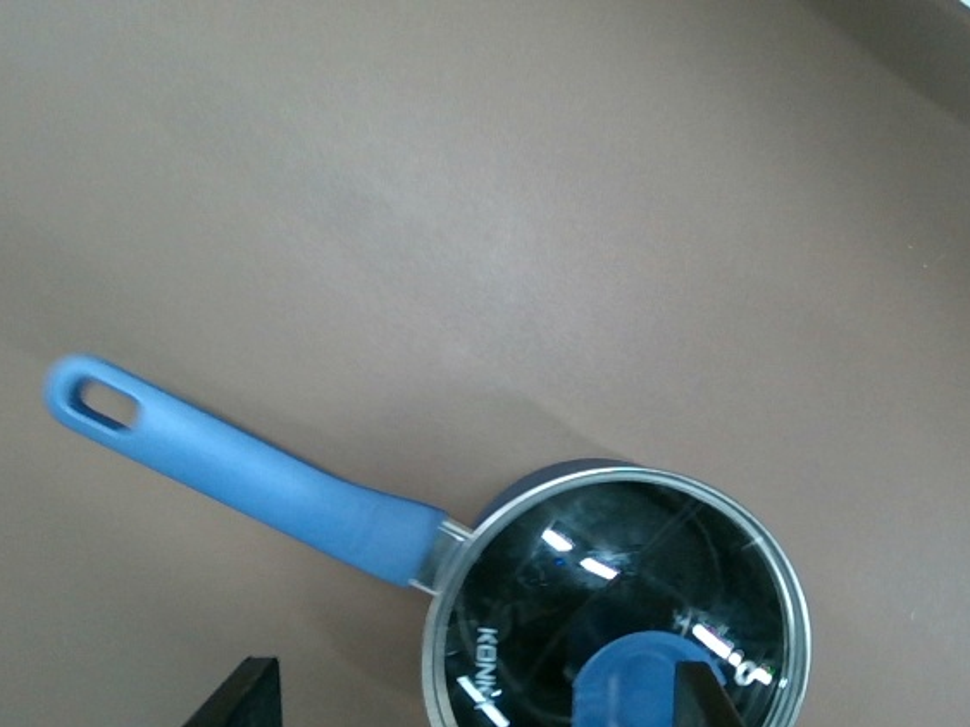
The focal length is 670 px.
Input: Find the saucepan handle and give the pixel.
Output: (242, 483)
